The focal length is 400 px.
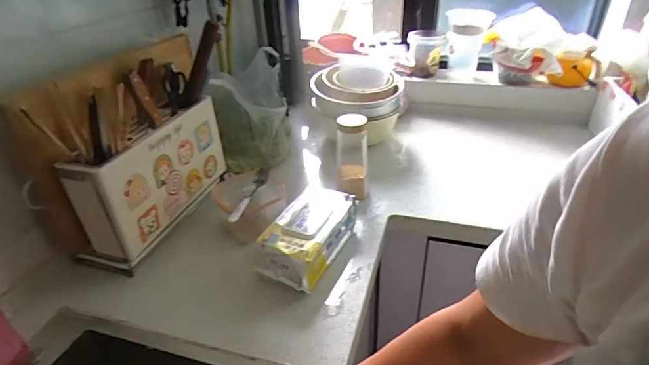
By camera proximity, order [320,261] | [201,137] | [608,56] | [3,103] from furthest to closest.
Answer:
[608,56] > [201,137] > [320,261] > [3,103]

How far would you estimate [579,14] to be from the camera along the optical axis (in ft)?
3.91

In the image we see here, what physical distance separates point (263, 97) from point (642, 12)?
994mm

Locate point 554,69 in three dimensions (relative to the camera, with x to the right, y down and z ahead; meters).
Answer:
(0.672, -0.331, 1.158)

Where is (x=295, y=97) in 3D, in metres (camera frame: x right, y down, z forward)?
(-0.092, -0.272, 1.265)

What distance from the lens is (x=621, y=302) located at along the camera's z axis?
0.657ft

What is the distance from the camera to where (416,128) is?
1276mm

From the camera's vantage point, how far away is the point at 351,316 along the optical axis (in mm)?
671

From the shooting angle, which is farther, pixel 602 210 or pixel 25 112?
pixel 25 112

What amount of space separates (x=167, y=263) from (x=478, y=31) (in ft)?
3.65

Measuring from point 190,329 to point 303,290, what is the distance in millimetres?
198

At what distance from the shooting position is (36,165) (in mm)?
646

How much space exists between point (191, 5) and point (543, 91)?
1.10 metres

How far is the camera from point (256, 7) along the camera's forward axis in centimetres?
111.0

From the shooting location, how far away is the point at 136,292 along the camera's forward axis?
74.0 cm

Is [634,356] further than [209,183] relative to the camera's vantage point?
No

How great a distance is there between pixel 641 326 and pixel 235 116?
0.93 metres

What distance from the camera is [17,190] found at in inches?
25.34

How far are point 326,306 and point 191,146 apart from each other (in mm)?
446

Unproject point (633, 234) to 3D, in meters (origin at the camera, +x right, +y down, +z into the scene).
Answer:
(0.152, 0.025, 0.196)

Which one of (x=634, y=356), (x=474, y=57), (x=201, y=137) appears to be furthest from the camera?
(x=474, y=57)

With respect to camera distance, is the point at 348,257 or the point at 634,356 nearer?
the point at 634,356

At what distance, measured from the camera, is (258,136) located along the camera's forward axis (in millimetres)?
1052
